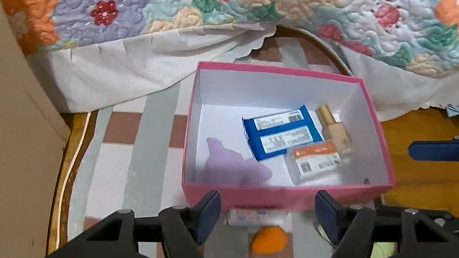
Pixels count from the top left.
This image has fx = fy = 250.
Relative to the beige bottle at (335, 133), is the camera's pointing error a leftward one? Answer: yes
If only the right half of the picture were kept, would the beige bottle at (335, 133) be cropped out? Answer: no
